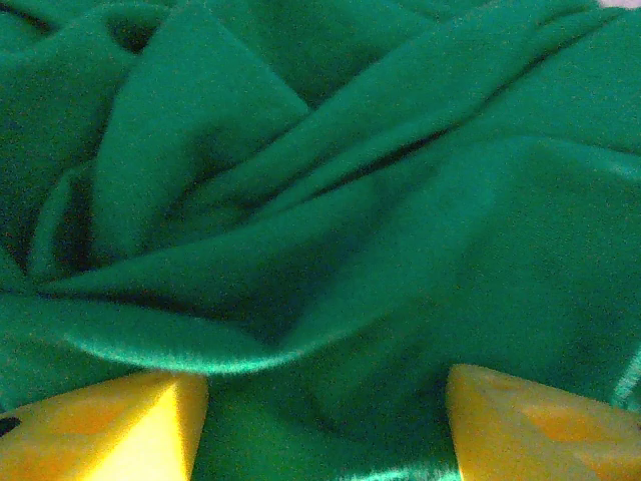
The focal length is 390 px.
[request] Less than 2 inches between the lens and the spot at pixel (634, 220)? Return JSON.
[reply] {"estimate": false}
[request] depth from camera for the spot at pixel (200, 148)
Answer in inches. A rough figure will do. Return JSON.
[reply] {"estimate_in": 4}
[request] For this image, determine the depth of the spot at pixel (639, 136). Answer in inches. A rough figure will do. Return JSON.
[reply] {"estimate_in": 4}
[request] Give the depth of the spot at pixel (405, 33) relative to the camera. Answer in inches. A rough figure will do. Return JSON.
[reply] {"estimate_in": 4}
